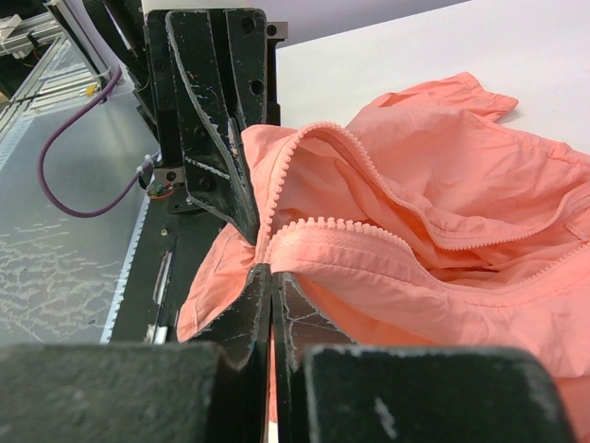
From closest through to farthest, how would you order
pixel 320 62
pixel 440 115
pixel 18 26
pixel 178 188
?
pixel 440 115 < pixel 178 188 < pixel 320 62 < pixel 18 26

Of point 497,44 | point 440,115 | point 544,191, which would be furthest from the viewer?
point 497,44

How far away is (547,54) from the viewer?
55.7cm

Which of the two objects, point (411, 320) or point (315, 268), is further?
point (411, 320)

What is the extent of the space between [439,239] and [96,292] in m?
0.387

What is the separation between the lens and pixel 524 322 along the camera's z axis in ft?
0.718

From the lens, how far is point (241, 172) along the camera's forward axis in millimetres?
191

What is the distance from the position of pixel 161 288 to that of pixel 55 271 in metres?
0.170

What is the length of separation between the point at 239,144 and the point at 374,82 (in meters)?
0.468

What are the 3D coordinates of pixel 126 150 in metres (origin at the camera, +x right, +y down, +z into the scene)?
(-0.277, -0.115, 0.657)

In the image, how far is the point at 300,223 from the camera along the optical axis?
6.43 inches

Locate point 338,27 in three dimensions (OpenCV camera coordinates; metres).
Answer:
(0.080, -0.354, 0.753)

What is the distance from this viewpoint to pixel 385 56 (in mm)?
644

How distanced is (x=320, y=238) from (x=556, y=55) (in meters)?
0.565

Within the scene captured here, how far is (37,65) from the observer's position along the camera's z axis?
1.002 metres

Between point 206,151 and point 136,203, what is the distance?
382 mm

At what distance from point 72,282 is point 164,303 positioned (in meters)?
0.145

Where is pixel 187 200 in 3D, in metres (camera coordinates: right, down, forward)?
(-0.143, -0.028, 0.537)

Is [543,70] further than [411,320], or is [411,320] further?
[543,70]

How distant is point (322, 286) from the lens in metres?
0.167

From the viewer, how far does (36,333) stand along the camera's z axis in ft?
1.507

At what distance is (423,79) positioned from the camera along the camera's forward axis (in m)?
0.587

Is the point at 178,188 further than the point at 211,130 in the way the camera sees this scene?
Yes
